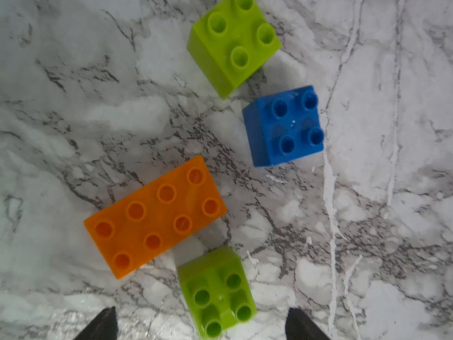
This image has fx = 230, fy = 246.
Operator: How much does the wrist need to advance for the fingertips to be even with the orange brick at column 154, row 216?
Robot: 1.1 inches
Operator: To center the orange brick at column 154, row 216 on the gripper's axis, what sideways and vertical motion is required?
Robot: left 0.8 inches; up 1.2 inches
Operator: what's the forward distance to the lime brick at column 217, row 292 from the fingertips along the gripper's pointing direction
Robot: 0.5 inches
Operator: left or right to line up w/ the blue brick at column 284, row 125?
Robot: right
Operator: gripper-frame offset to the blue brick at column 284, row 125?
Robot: right 1.7 inches; up 2.6 inches; forward 2.0 inches
